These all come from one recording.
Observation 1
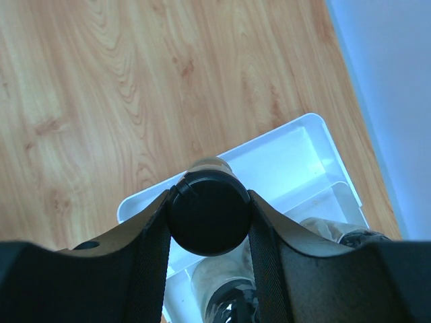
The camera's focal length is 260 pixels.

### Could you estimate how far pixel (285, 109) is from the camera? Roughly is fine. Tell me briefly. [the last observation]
Roughly 37 centimetres.

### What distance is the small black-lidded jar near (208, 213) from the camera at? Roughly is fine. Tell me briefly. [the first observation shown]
Approximately 12 centimetres.

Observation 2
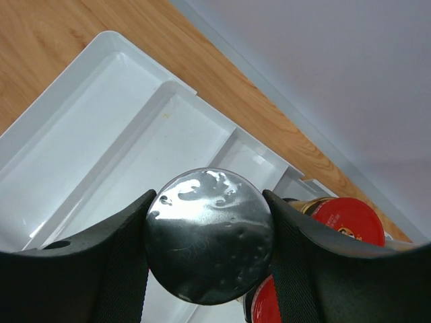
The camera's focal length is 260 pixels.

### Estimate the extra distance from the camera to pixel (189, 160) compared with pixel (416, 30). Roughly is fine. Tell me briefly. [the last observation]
13 centimetres farther.

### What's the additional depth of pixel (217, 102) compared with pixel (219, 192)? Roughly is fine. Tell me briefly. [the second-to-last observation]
by 23 centimetres

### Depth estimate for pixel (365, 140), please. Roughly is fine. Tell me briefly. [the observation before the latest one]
Somewhere near 39 centimetres.

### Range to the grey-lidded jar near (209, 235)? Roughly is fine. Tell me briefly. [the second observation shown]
10 centimetres from the camera.

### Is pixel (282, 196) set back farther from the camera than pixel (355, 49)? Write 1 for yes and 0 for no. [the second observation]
1

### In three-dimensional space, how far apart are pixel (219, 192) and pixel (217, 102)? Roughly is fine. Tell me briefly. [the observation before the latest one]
About 25 centimetres, straight-line.

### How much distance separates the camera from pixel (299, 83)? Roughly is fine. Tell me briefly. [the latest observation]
I'd say 34 centimetres.

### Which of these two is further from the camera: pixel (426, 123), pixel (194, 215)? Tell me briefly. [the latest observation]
It would be pixel (426, 123).

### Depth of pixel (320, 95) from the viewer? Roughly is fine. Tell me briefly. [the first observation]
About 38 centimetres.

